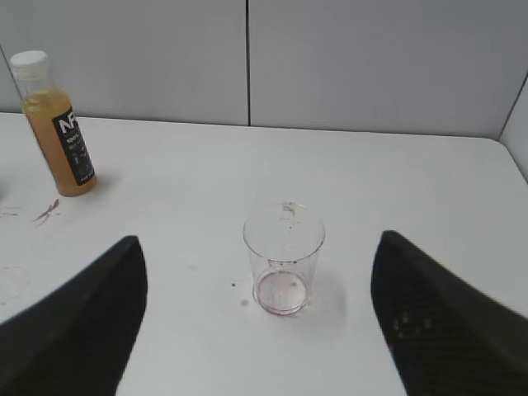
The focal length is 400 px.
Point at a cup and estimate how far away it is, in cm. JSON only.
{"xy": [283, 233], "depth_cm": 40.3}
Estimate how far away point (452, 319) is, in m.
0.080
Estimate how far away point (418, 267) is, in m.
0.097
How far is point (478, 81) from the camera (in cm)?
56.4
